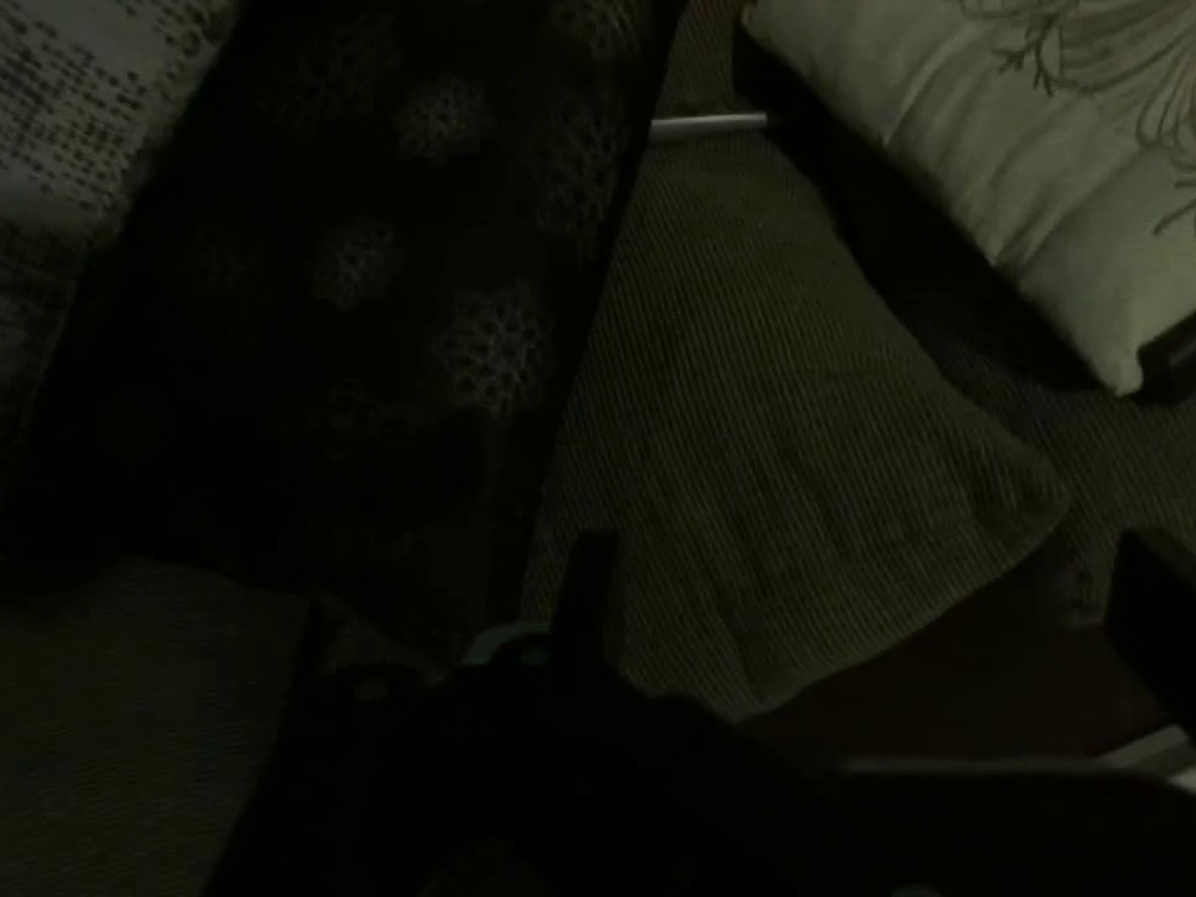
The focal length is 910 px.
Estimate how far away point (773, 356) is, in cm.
60.7
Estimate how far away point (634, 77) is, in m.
0.523
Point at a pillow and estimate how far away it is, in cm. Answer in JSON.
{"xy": [299, 415], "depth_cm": 48.7}
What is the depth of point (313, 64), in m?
0.522
